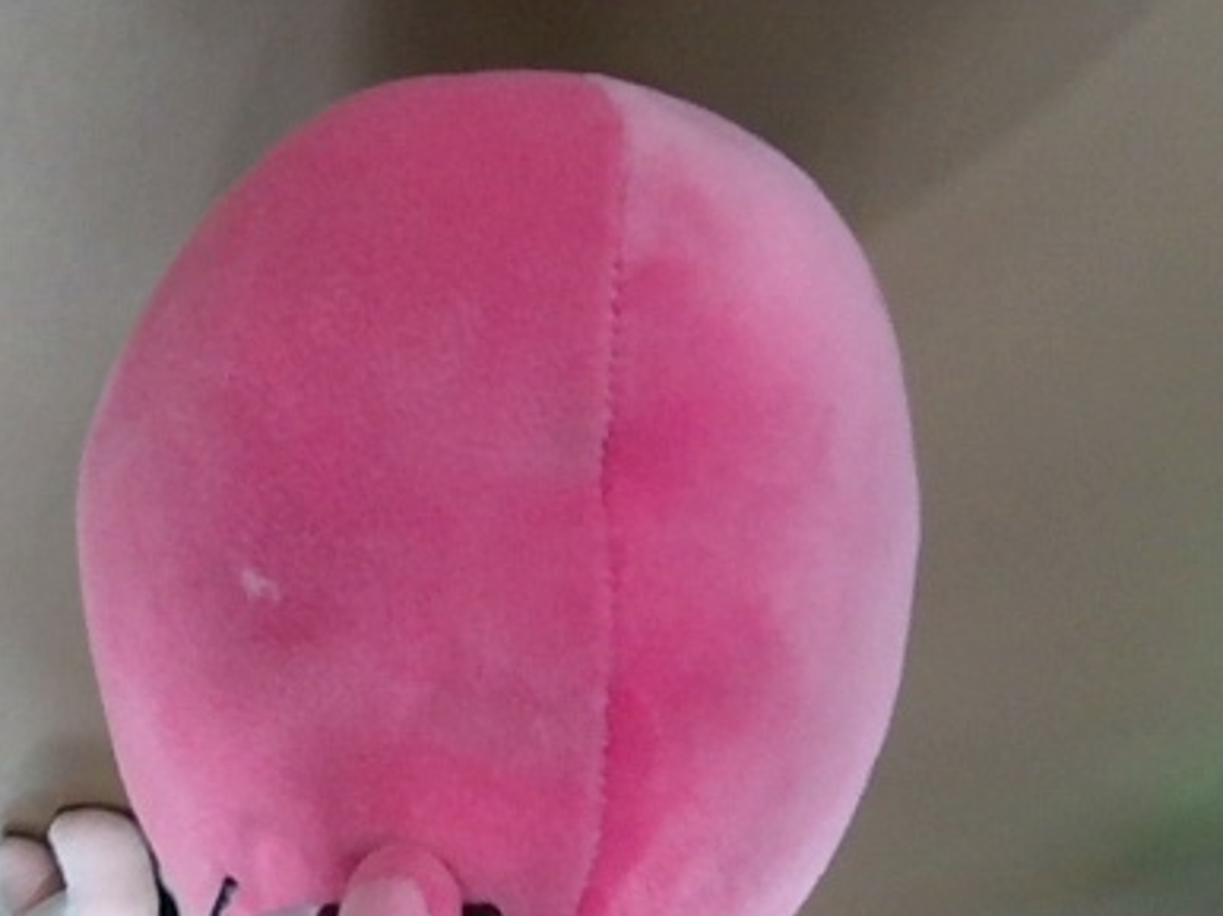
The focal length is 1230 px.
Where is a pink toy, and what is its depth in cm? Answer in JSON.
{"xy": [499, 492], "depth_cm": 15.2}
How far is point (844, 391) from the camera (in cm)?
17.2
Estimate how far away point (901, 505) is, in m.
0.182
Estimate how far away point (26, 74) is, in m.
0.279
